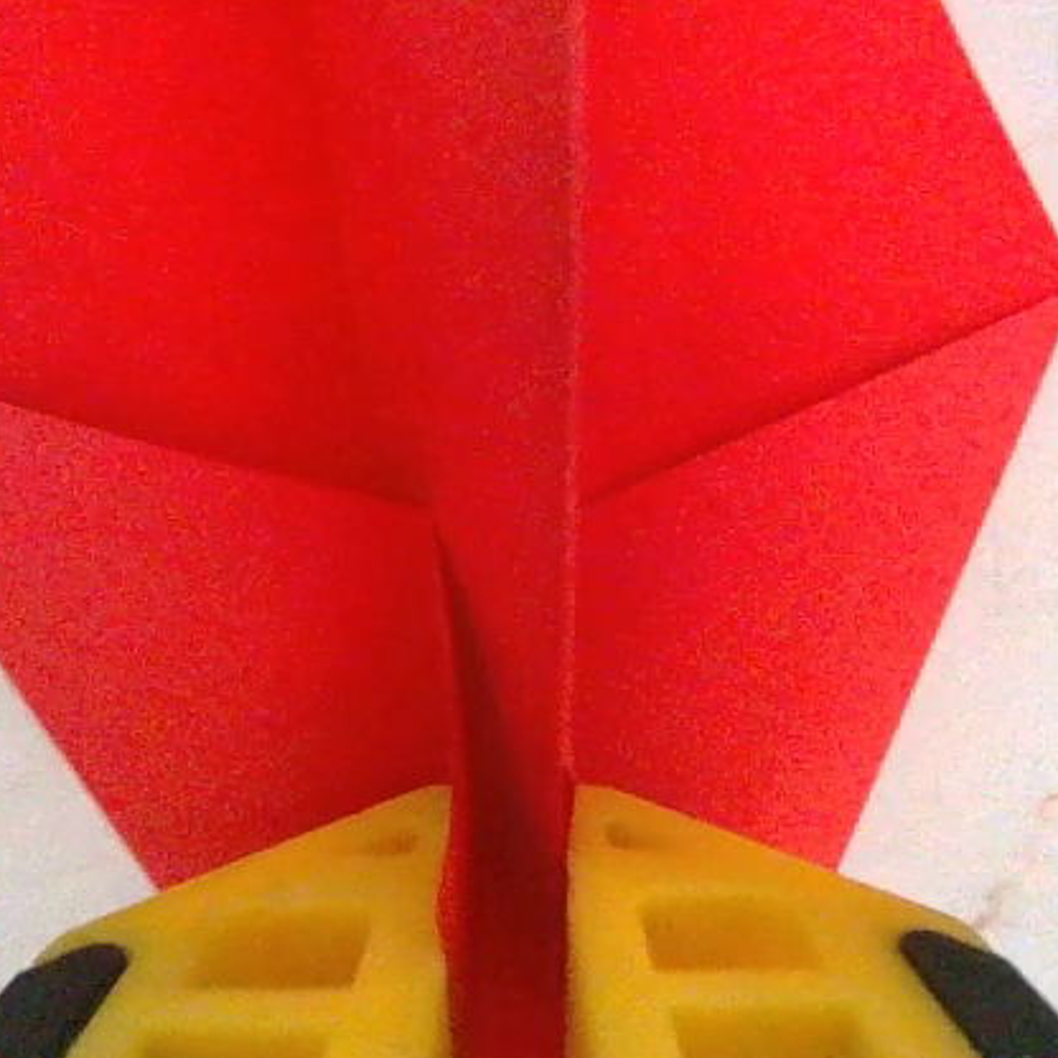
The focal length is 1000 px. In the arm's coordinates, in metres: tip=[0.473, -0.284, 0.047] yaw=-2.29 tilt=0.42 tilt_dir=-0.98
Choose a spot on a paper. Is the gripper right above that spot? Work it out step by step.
Paper: pixel (423, 319)
Going straight down, the gripper lands at: (511, 836)
Error right in the image ~ -0.007 m
Error up in the image ~ 0.049 m
Image right, in the arm's axes = (cos(yaw), sin(yaw)) = (cos(-2.29), sin(-2.29)) = (-0.659, -0.752)
Image up, in the arm's axes = (-sin(yaw), cos(yaw)) = (0.752, -0.659)
Move = error right * image right + error up * image up = -0.007 * (-0.659, -0.752) + 0.049 * (0.752, -0.659) = (0.041, -0.027) m
Goal = tip + move = (0.473, -0.284) + (0.041, -0.027) = (0.514, -0.311) m
Length of the move = sqrt(0.041**2 + (-0.027)**2) = 0.049 m
Lined up (within 0.02 m)? 0.049 >= 0.02, so no
